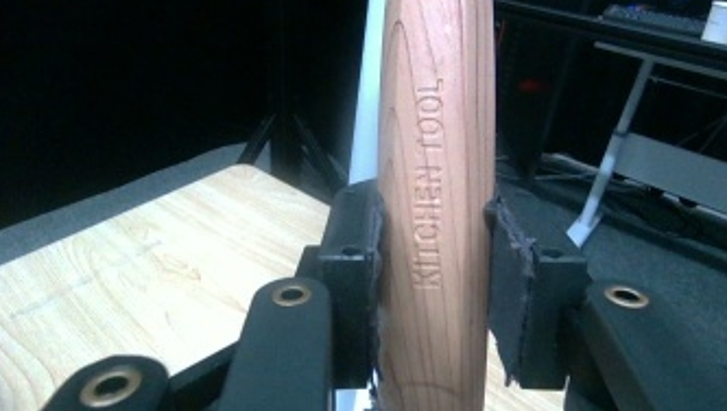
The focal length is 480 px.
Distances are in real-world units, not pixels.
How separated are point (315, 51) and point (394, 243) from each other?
1.700 m

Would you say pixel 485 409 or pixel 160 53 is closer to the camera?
pixel 485 409

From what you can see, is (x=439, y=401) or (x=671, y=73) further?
(x=671, y=73)

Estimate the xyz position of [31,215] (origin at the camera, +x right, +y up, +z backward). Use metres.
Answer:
(-0.950, -0.028, -1.388)

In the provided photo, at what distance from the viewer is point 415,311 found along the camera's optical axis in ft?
0.312

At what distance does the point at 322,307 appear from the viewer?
71 mm

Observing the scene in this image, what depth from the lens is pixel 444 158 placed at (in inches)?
3.63

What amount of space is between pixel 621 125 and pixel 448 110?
61.11 inches

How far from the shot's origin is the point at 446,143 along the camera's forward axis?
0.092 metres

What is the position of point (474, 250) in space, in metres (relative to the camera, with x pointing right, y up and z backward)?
(0.023, -0.009, -0.095)

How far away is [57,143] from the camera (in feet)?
4.435

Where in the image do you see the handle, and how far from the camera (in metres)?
(435, 158), 0.092 metres

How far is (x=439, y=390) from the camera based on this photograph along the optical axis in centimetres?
9.6

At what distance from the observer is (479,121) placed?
0.307 ft

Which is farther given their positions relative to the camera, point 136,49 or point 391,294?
point 136,49

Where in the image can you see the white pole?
(365,103)

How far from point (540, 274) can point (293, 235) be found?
512 millimetres

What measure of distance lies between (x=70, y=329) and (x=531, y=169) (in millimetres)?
1749

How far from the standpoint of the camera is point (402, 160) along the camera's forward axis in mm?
94
